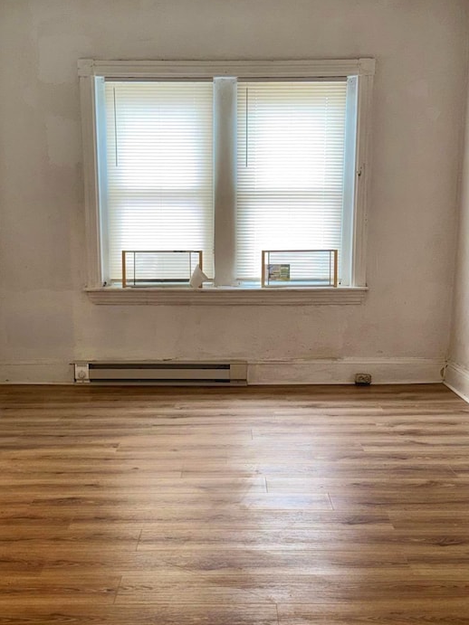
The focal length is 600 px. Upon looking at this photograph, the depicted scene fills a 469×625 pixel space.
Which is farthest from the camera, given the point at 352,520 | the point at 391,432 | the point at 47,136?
the point at 47,136

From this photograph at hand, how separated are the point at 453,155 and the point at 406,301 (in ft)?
3.45

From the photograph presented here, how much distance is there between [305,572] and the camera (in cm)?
211

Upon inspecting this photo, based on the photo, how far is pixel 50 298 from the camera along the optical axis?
4.30 meters

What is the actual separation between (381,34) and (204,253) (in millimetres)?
1888

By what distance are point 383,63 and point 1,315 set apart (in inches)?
125

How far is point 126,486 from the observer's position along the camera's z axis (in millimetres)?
2765

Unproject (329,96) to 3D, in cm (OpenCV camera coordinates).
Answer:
(65, -149, 423)

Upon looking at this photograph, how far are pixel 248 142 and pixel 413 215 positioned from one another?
1.26 meters

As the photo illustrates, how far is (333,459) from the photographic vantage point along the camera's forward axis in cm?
307

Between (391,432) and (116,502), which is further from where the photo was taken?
(391,432)

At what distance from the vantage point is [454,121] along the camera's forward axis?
13.8 ft

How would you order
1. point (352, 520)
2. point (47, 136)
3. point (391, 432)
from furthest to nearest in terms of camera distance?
point (47, 136) → point (391, 432) → point (352, 520)

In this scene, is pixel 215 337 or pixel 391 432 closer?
pixel 391 432

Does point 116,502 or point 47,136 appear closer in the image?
point 116,502

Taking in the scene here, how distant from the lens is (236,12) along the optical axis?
4077mm

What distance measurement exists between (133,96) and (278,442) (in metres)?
2.56

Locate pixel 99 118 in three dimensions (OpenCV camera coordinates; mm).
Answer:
(-932, -1338, 4163)

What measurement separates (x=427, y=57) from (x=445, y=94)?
0.27 m

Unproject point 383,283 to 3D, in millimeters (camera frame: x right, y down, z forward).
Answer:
(1061, -205, 4345)

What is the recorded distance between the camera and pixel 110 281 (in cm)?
440

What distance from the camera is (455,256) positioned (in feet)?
14.2

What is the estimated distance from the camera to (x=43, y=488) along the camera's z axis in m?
2.73
